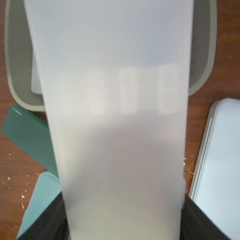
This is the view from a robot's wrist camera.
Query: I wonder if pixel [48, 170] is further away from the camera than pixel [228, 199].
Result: yes
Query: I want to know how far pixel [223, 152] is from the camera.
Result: 22.5 centimetres
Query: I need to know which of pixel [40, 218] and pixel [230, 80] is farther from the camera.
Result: pixel [230, 80]
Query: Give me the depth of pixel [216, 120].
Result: 22.9 centimetres
